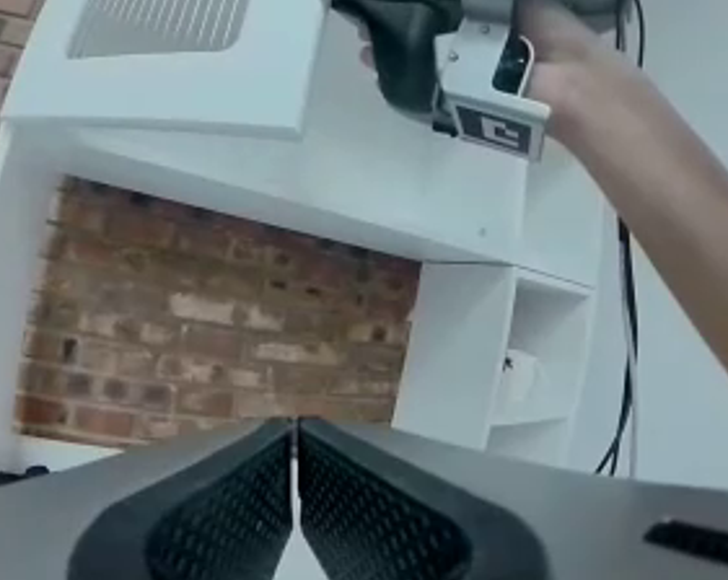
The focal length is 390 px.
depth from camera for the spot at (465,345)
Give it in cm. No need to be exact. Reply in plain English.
I'd say 70 centimeters.
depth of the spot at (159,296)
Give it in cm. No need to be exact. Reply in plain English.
Roughly 63 centimeters.
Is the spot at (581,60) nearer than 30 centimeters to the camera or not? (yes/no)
yes
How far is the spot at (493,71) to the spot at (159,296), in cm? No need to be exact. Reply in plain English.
About 63 centimeters.
